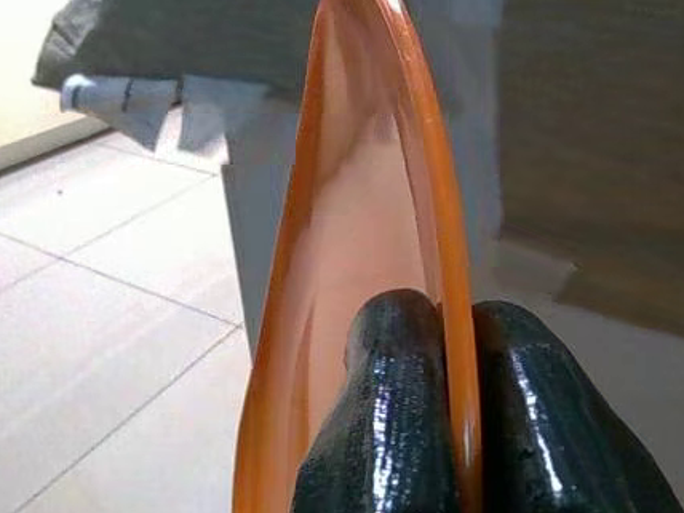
With the point at column 632, row 27 set to zero depth, the point at column 456, row 48 sits at 0.053 m.
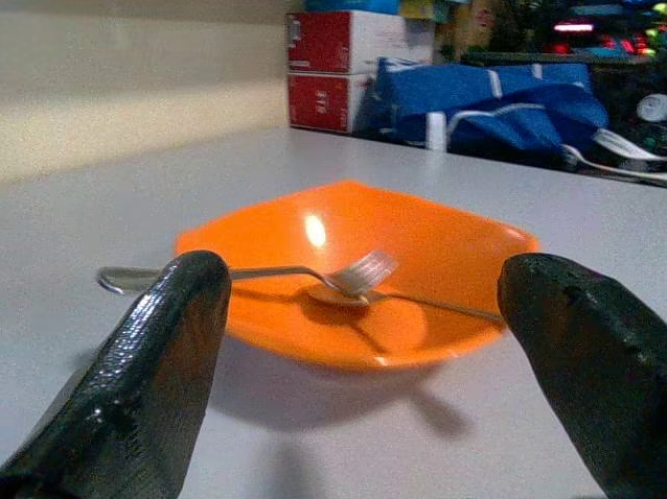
With the point at column 656, row 167 set to zero depth, the point at column 420, row 17 sits at 0.249 m.
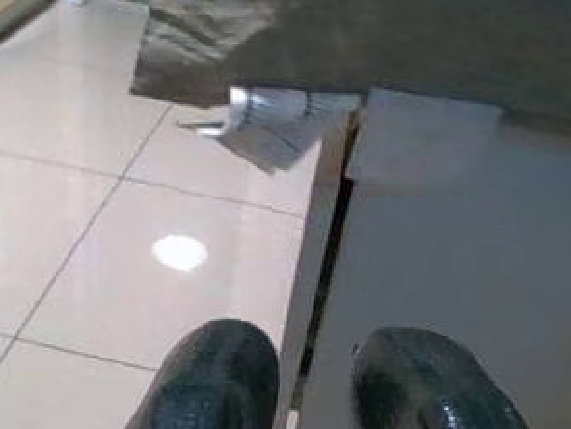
With the point at column 218, row 428 set to zero depth, the point at column 309, row 140 sits at 0.369 m.
